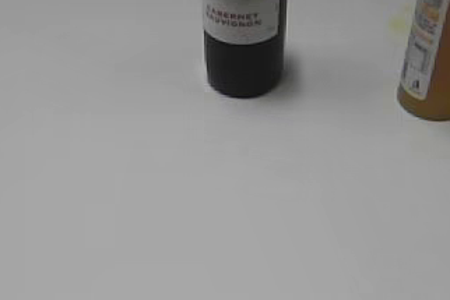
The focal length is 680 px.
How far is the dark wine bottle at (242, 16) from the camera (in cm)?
47.3
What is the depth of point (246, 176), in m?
0.473
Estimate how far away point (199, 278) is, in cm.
42.0
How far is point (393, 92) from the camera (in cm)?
51.7
